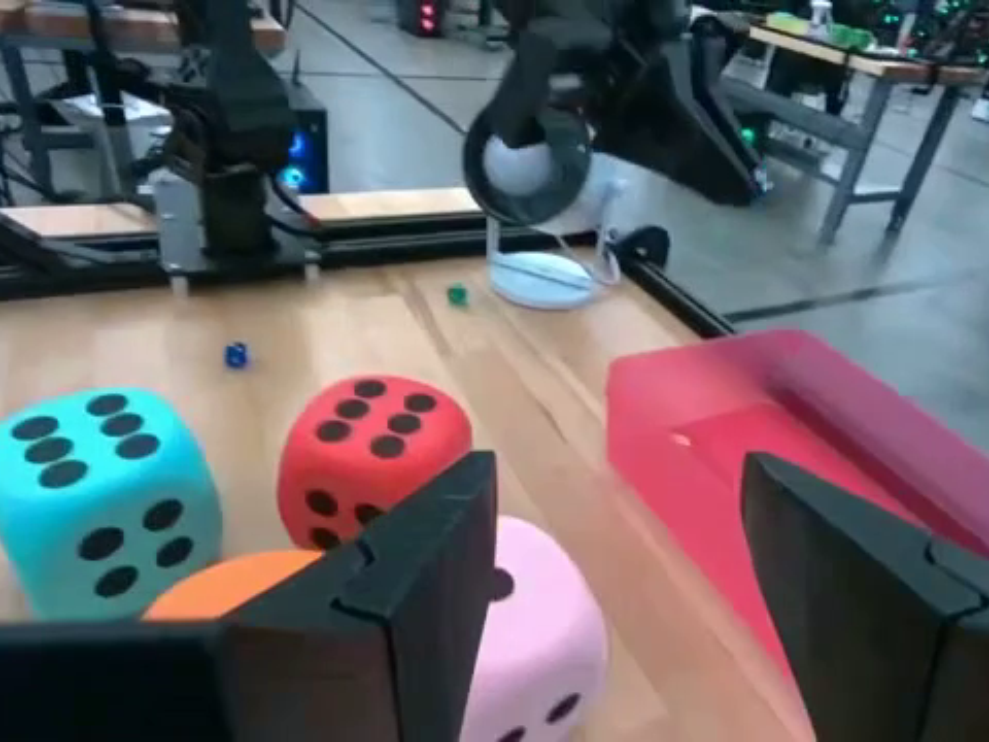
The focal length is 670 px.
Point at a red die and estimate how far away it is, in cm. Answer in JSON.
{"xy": [384, 431], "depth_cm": 33.1}
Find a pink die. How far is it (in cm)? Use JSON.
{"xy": [542, 656], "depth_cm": 24.3}
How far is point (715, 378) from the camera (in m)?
0.501
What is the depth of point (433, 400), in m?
0.357
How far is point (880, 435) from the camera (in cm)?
48.1
